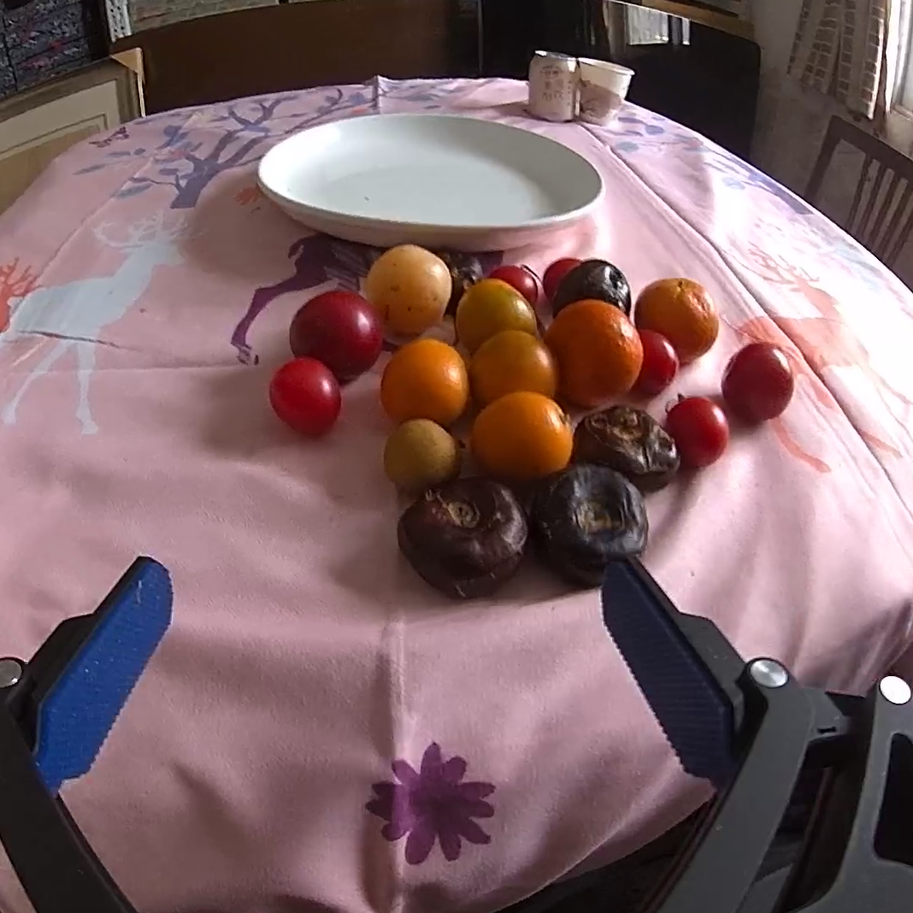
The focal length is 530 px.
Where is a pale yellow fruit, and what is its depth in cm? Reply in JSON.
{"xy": [409, 279], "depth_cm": 24.0}
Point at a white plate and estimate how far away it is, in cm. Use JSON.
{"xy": [462, 183], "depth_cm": 38.9}
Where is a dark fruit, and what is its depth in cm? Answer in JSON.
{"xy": [462, 534], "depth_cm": 15.9}
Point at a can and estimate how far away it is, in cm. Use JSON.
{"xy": [552, 91], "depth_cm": 54.8}
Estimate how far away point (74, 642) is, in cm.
7.2
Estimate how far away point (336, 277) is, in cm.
30.5
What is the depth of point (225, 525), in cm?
18.5
